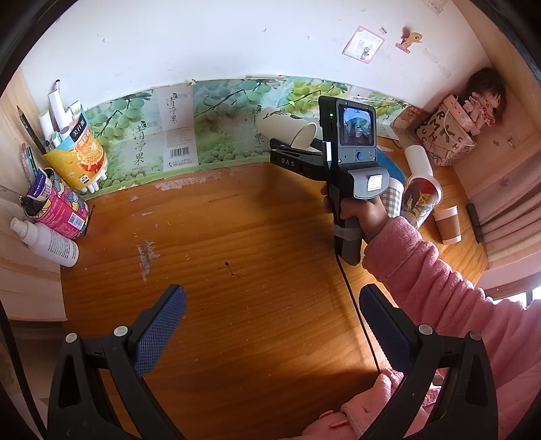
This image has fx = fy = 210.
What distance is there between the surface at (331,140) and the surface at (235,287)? 8.4 inches.
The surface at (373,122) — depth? 8.8 inches.
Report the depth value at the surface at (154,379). 7.3 inches.
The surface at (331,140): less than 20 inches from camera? Yep.
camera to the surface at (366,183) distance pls 8.5 inches.
